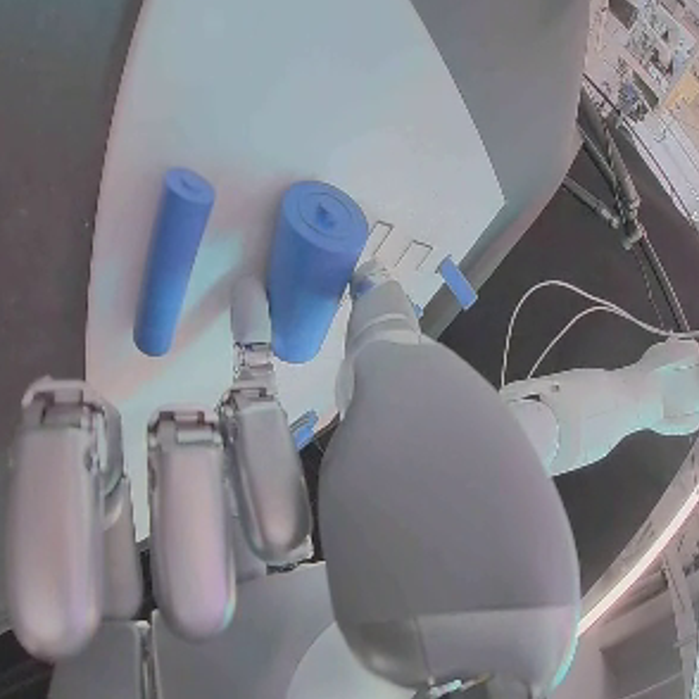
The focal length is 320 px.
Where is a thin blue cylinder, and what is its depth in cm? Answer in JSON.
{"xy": [172, 260], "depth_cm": 7.9}
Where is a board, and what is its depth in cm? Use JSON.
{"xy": [305, 24], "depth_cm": 6.7}
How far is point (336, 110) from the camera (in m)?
0.096
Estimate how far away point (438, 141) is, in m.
0.148
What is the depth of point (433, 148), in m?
0.150
